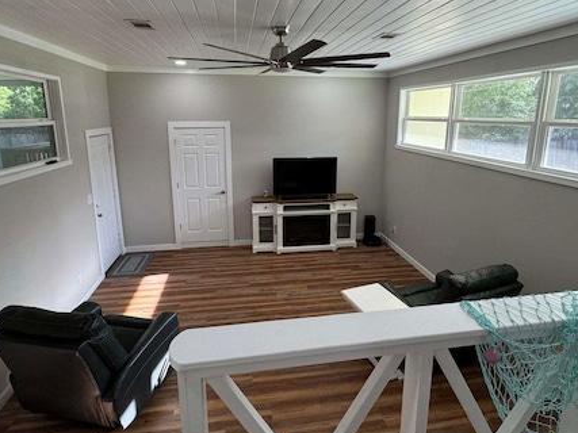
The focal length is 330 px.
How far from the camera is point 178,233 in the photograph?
557 centimetres

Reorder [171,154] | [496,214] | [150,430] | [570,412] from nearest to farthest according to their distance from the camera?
[570,412] → [150,430] → [496,214] → [171,154]

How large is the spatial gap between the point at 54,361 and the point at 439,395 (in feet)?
9.01

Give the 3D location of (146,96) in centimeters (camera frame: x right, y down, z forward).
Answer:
(-215, -185, 487)

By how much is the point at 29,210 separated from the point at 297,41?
292 centimetres

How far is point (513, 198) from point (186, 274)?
4.08 metres

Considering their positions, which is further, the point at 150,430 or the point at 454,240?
the point at 454,240

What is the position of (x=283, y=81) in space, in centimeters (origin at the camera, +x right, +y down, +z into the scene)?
(-9, -219, 507)

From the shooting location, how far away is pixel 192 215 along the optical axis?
5538mm

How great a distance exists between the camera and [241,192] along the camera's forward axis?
5536 millimetres

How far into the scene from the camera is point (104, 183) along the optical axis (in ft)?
15.5

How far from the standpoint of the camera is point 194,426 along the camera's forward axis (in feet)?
2.41

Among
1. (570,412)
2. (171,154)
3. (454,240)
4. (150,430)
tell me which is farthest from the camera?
(171,154)

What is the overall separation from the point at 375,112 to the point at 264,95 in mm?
1909

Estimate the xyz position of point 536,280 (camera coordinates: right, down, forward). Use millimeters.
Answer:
(2206, 548, 2958)

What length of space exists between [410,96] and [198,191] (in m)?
3.73

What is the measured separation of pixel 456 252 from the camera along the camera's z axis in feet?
13.2

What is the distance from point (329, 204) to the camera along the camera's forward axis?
5.38 metres

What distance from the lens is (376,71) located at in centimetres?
511

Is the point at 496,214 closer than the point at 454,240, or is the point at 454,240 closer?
the point at 496,214

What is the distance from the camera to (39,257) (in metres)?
3.20

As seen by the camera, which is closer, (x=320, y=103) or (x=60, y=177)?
(x=60, y=177)

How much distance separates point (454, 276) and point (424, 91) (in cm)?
305
